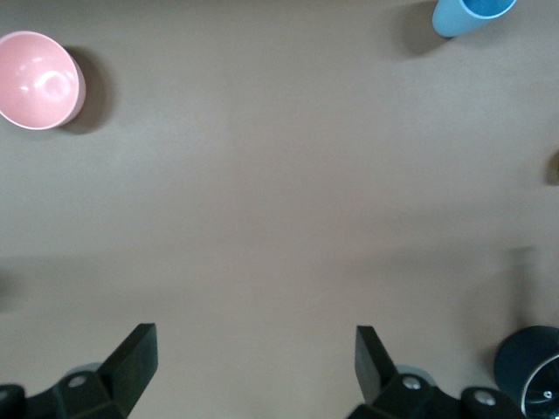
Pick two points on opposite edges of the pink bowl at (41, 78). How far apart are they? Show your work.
True size ~ 13.3 cm
Edges: (42, 34), (42, 128)
Apparent size = 128 - 34 = 94 px
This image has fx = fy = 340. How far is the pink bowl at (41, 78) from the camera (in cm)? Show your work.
Distance = focal length * true size / apparent size = 340 * 13.3 / 94 = 48.1 cm
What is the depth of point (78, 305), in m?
0.60
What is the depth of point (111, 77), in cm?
53.4
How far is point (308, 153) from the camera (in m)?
0.55
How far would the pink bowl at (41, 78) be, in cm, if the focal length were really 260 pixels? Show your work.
Distance = focal length * true size / apparent size = 260 * 13.3 / 94 = 36.8 cm
